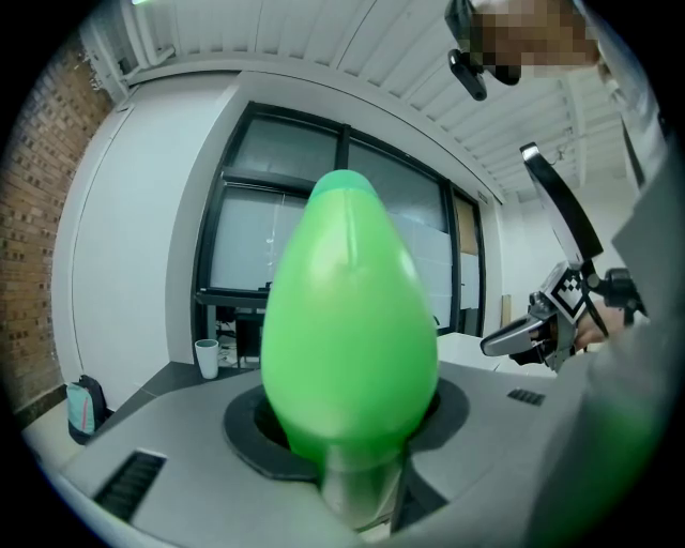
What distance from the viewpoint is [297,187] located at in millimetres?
1048

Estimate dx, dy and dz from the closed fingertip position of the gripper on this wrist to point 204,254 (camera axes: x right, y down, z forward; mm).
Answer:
(-883, -162, 716)

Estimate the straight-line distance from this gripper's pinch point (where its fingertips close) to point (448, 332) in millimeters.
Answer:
2273

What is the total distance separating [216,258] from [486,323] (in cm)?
347.4

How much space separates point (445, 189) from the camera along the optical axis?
6.376 ft

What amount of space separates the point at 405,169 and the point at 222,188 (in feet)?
6.169

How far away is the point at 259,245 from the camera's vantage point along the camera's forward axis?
1019 millimetres

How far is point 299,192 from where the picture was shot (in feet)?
3.566

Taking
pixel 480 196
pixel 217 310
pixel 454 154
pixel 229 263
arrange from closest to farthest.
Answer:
1. pixel 229 263
2. pixel 217 310
3. pixel 454 154
4. pixel 480 196

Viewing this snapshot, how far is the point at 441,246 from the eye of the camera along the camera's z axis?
5.879 feet

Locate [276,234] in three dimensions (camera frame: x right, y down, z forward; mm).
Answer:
(-475, -256, 1067)

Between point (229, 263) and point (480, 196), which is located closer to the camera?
point (229, 263)

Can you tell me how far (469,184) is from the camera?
6.278 feet

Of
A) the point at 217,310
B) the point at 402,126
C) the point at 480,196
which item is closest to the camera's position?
the point at 217,310

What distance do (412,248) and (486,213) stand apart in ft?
6.409

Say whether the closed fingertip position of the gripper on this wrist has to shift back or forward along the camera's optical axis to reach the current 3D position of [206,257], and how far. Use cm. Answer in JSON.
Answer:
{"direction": "forward", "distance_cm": 72.2}

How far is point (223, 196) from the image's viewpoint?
0.897 meters

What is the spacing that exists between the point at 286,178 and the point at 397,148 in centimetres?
134.0

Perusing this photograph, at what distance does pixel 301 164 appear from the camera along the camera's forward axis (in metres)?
1.190

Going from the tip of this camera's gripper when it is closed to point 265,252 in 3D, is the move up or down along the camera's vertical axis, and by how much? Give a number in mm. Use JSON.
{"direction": "up", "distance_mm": 186}

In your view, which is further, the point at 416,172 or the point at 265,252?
the point at 416,172

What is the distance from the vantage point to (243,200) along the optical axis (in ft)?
3.205

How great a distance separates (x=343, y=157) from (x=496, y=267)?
2.687 metres

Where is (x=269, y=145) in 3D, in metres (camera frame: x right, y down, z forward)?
(-0.636, -1.067, 1.085)

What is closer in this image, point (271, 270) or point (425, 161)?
point (271, 270)

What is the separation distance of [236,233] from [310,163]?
85.4 centimetres

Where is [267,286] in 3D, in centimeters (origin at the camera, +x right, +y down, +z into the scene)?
(-51.2, 9.8, 100.5)
